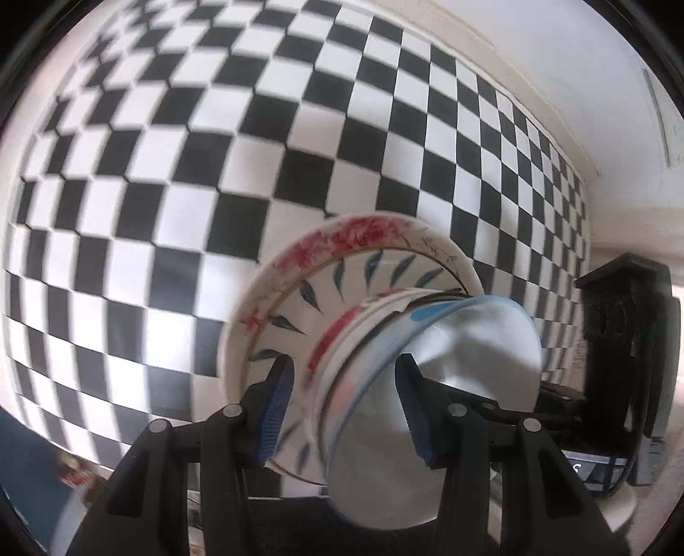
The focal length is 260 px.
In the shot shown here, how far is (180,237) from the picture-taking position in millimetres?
147

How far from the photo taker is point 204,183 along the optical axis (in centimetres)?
14.8

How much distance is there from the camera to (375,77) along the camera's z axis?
6.90 inches

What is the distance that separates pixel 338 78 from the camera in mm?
165

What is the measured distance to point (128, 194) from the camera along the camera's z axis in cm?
12.8

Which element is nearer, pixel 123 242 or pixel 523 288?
pixel 123 242

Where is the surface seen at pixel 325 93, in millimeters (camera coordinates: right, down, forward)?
(-13, -158, 165)

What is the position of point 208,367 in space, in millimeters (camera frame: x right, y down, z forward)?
(-96, 53, 165)

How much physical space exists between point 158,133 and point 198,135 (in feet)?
0.110

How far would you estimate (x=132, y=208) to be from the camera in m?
0.131

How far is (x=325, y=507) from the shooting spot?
0.690 ft

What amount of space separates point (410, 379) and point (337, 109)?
0.194 meters

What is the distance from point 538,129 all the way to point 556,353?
15.25 inches

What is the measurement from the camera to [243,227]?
0.532 feet

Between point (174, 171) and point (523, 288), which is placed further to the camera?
point (523, 288)

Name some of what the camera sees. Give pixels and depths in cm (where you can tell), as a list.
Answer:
- leaf-patterned plate (308, 300)
- stacked bowls (385, 342)
- checkered desk (171, 171): 13.8 cm

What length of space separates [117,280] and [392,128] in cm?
24.3

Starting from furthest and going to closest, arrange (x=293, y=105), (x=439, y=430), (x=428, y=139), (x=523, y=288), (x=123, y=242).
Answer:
(x=523, y=288) > (x=428, y=139) > (x=293, y=105) > (x=123, y=242) > (x=439, y=430)
